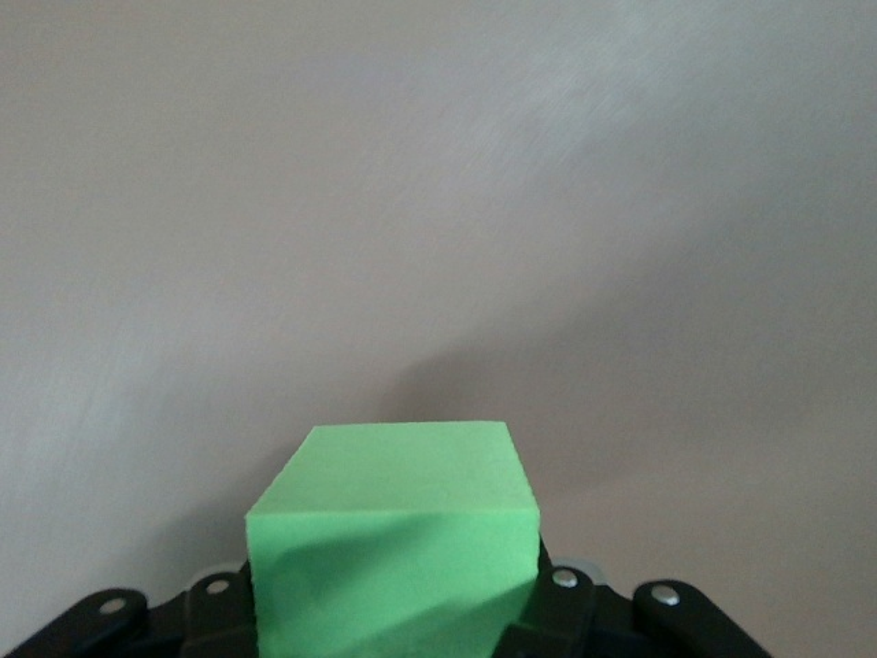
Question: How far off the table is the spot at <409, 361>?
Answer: 0 mm

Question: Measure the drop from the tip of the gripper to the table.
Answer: 58 mm

